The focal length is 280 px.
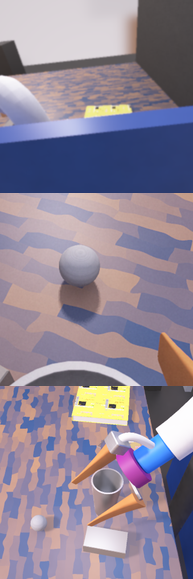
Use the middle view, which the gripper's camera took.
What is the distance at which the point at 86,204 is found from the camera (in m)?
0.32

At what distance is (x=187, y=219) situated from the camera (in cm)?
31.8

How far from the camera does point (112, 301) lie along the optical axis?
0.813ft

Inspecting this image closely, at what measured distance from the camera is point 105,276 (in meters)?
0.26

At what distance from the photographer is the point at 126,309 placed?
0.24 meters

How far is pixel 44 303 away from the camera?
0.786 ft

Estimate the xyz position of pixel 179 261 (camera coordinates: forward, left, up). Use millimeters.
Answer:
(282, -82, 28)

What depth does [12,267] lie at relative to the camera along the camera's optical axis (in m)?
0.26

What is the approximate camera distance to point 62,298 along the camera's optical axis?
0.24 metres

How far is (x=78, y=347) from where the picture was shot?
220 millimetres

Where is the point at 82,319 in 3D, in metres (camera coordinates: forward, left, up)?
(0.235, 0.012, -0.025)
